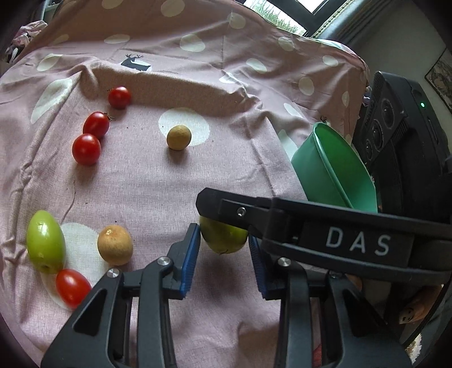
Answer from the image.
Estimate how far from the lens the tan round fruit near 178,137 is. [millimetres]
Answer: 162 millimetres from the camera.
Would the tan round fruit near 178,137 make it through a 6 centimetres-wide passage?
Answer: yes
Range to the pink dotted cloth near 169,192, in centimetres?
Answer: Depth: 15 centimetres.
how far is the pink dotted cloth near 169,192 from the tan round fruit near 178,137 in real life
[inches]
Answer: About 2 inches.
